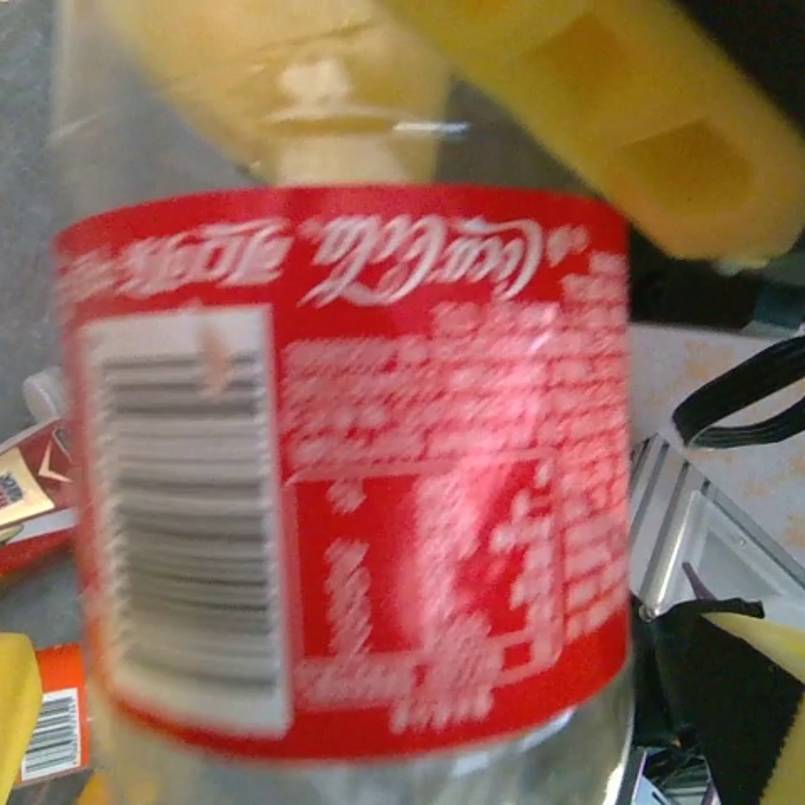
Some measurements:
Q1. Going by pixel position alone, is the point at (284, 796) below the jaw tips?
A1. yes

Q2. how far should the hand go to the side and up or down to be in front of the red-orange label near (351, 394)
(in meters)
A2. left: 0.001, then up: 0.051

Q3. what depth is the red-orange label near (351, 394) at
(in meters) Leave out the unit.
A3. 0.048

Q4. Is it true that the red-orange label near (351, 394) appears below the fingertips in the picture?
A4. no

